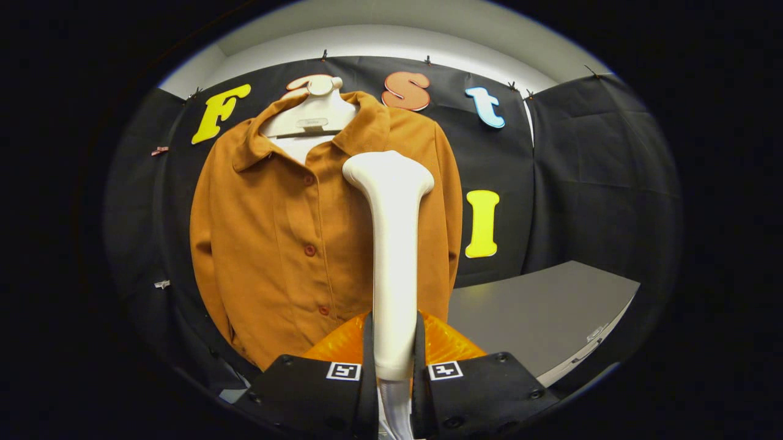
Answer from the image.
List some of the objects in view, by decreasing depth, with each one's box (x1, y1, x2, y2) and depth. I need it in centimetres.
1. yellow letter: [466, 190, 500, 258], 74.2 cm
2. blue letter: [466, 87, 505, 128], 68.1 cm
3. orange letter: [382, 72, 430, 111], 62.4 cm
4. white clothes hanger: [259, 77, 359, 138], 24.1 cm
5. brown button-up jacket: [190, 92, 462, 370], 22.3 cm

